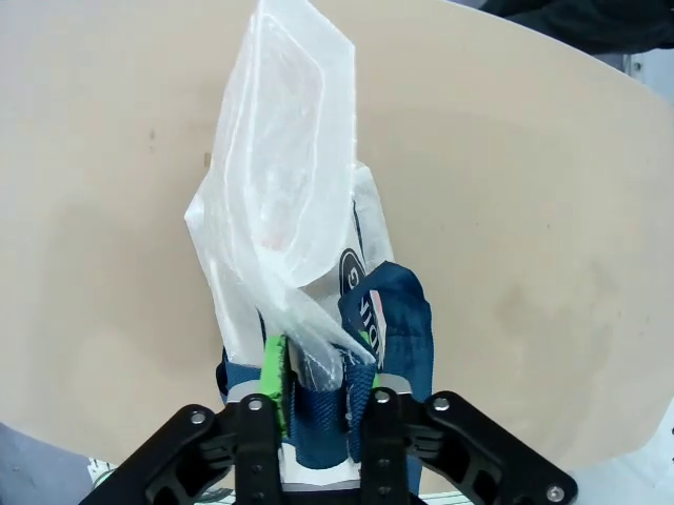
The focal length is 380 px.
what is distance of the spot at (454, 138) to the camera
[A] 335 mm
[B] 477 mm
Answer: A
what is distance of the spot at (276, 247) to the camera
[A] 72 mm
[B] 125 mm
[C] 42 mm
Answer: B
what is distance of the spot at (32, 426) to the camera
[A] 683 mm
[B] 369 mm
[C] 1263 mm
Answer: B
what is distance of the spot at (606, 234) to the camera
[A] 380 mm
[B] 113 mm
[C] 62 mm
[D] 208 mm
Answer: A
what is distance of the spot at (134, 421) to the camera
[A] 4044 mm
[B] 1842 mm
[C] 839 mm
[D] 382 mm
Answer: D
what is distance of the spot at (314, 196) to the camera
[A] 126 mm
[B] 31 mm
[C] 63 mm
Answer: A
